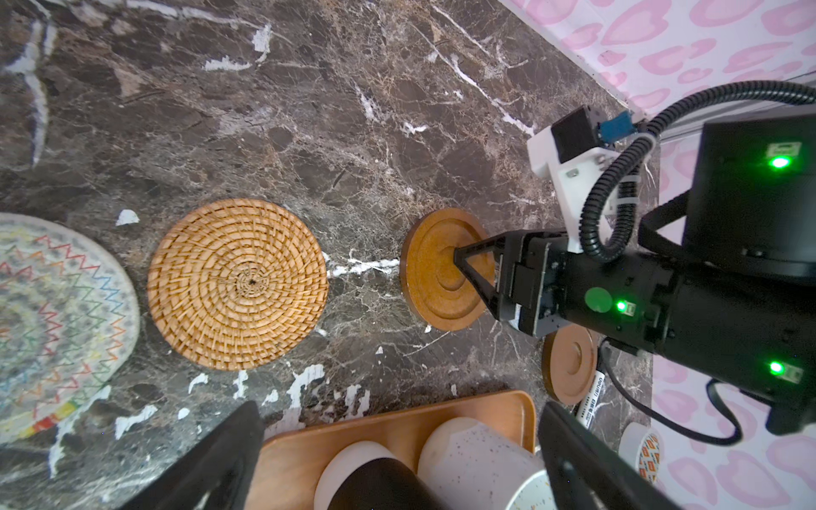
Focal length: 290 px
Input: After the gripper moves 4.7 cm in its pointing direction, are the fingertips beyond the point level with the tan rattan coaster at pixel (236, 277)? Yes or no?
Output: no
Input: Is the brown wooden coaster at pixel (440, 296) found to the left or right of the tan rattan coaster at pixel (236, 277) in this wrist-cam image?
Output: right
